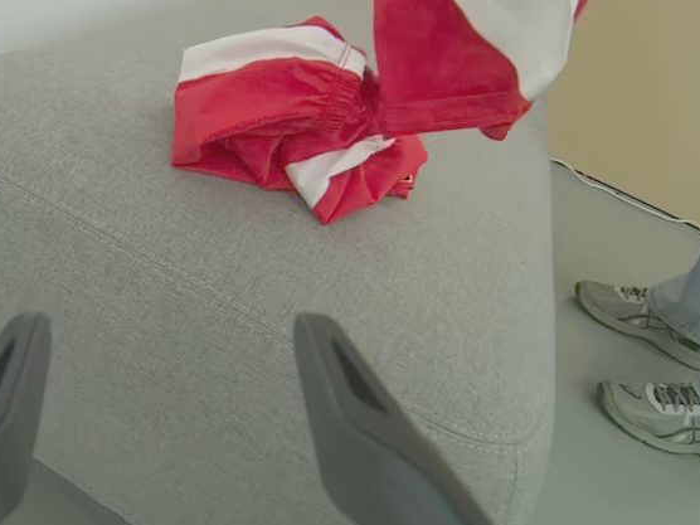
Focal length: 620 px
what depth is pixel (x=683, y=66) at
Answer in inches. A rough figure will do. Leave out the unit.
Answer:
64
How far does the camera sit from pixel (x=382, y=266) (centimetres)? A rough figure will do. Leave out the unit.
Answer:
43
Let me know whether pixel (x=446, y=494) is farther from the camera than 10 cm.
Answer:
no
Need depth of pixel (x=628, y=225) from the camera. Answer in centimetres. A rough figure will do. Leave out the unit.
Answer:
171
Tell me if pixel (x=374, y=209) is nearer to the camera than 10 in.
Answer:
no
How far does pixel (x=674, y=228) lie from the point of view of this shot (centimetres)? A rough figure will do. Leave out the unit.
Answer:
182
